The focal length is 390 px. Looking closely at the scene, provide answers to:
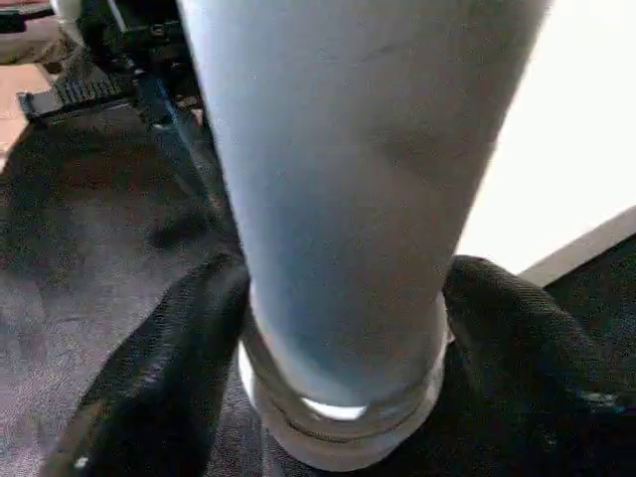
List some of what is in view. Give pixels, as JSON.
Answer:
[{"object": "white table leg", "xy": [348, 199]}]

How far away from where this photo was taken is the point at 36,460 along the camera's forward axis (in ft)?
0.430

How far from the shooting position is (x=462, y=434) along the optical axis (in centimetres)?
14.1

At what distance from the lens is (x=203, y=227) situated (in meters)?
0.197

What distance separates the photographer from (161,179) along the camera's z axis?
8.55 inches
